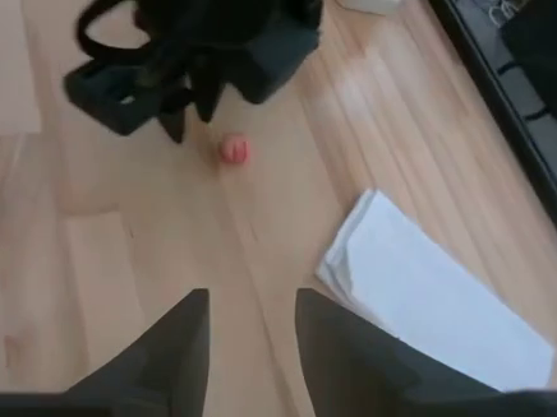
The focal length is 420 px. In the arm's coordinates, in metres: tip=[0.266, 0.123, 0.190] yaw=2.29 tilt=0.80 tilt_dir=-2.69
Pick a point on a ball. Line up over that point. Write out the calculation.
Ball: at (233, 149)
Going straight down, the gripper lands at: (157, 367)
Offset right in the picture ≈ 0.057 m
Offset up in the picture ≈ 0.189 m
Picture right, in the arm's axes = (cos(yaw), sin(yaw)) = (cos(2.29), sin(2.29)) = (-0.659, 0.752)
Picture up, in the arm's axes = (-sin(yaw), cos(yaw)) = (-0.752, -0.659)
Move = offset right × picture right + offset up × picture up = 0.057 × (-0.659, 0.752) + 0.189 × (-0.752, -0.659) = (-0.180, -0.082) m
New position = tip + move = (0.266, 0.123) + (-0.180, -0.082) = (0.086, 0.041) m
Distance to move = √((-0.180)² + (-0.082)²) = 0.198 m
Lined up before moving (within 0.02 m)? 0.198 ≥ 0.02, so no
